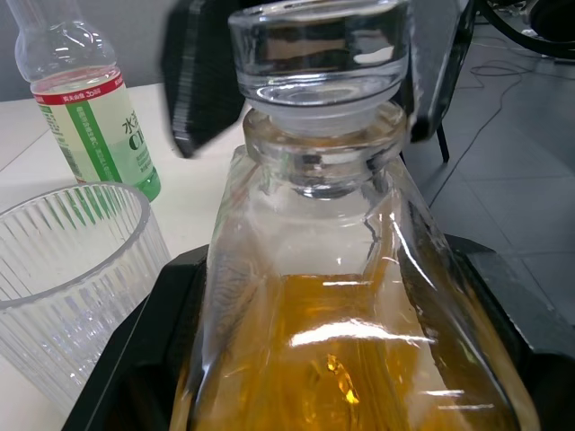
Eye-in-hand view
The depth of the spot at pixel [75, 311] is 4.1 inches.
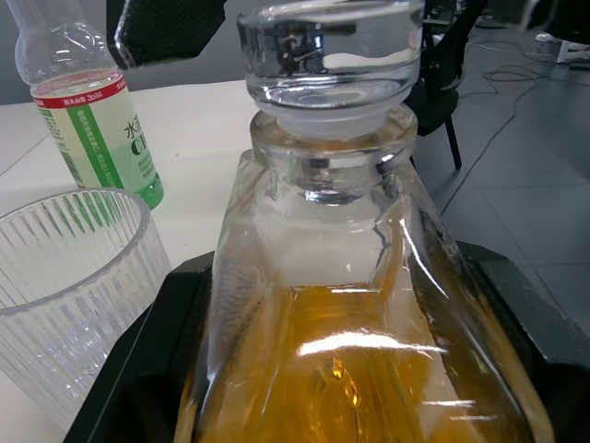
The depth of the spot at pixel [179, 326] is 2.5 inches.
